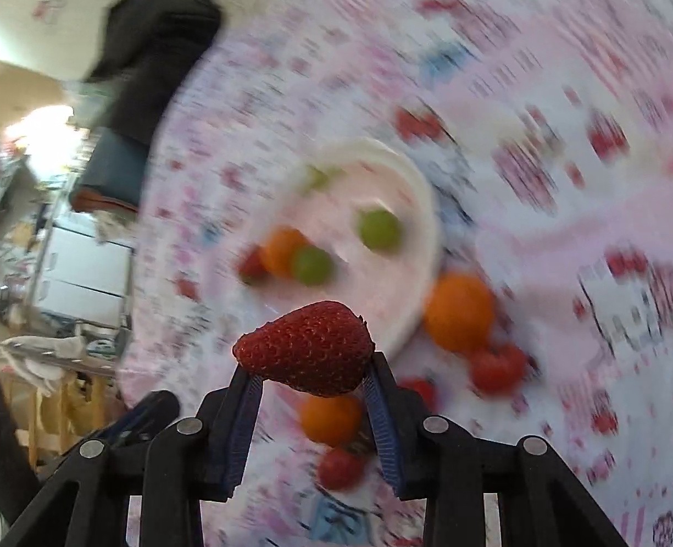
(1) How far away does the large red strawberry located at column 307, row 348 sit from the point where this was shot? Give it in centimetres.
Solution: 10.2 cm
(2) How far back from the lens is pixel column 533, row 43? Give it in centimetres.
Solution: 17.3 cm
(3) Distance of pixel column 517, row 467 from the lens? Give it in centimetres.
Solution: 6.3 cm
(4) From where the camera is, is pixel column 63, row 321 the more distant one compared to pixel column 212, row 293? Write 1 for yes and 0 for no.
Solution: 1
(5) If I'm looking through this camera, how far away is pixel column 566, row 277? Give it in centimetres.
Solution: 14.8 cm
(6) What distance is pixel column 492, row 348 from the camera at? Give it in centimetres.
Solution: 15.5 cm
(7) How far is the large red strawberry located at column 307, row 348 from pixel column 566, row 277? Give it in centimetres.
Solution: 13.9 cm
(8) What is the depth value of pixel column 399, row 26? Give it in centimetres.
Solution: 27.8 cm
